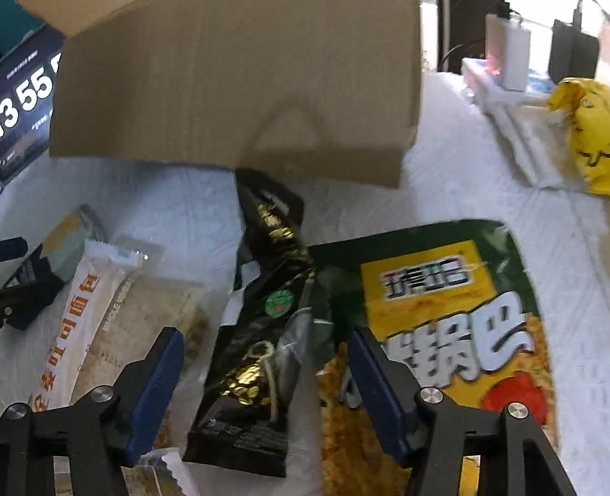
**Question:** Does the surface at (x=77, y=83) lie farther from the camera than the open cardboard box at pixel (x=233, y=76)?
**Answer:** yes

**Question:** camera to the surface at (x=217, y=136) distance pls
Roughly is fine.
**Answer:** 15 cm

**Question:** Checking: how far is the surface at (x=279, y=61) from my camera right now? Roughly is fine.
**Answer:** 13 cm

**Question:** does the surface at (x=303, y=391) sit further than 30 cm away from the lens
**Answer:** no

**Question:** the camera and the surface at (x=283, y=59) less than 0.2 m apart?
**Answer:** yes

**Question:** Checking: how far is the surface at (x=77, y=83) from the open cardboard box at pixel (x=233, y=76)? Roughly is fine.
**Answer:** 14 cm

